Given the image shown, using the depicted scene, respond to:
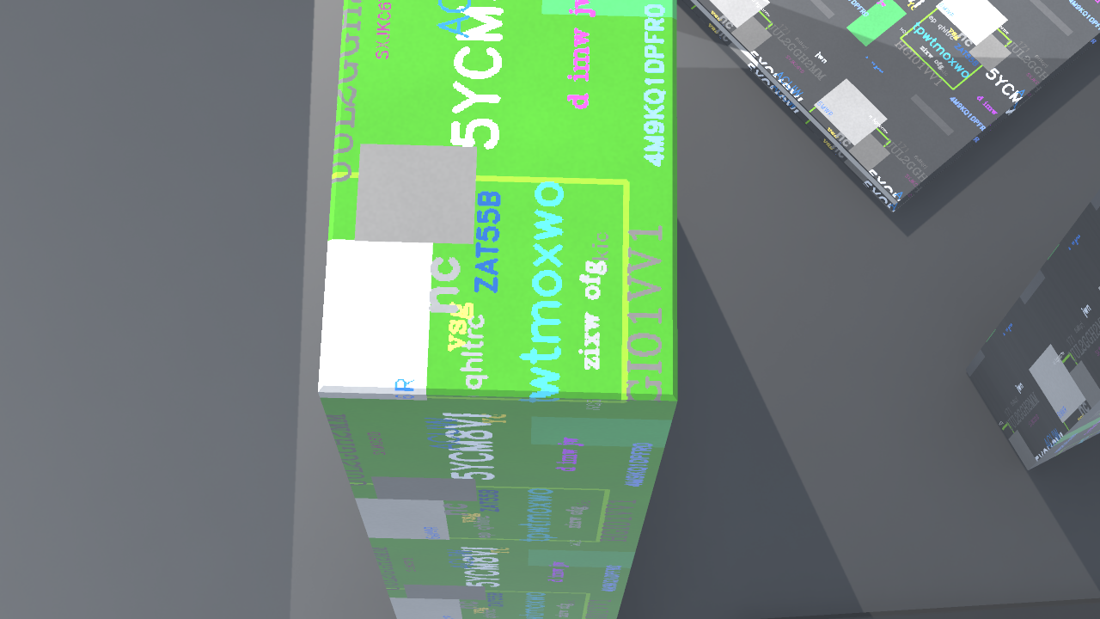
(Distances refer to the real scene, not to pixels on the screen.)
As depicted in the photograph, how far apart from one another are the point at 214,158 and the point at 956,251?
0.806 feet

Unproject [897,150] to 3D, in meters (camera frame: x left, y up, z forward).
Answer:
(-0.114, 0.052, 0.604)

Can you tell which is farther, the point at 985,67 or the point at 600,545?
the point at 985,67

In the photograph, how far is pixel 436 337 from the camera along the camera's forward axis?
286mm

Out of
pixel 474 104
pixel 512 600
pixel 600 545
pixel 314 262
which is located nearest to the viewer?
pixel 474 104

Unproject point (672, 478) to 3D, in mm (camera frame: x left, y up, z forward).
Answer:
(-38, -53, 576)

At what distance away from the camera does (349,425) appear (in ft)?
0.987

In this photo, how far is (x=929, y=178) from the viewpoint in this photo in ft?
2.004

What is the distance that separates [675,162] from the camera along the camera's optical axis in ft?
0.976

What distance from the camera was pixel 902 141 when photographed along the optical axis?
1.986 ft

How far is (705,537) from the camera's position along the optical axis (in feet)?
1.871

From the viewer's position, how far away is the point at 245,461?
22.68 inches

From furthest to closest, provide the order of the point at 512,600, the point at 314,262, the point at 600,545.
the point at 314,262 > the point at 512,600 > the point at 600,545

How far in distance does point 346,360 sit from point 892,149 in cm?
35.6

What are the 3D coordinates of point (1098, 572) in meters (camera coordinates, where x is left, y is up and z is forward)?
(-0.169, -0.081, 0.569)

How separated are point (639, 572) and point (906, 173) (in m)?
0.157

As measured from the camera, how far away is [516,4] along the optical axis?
0.306 meters

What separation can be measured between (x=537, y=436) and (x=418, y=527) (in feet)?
0.240

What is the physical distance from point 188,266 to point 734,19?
19.8cm

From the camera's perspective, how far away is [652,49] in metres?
0.304

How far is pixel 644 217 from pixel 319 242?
320 mm

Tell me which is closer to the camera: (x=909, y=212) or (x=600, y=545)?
(x=600, y=545)
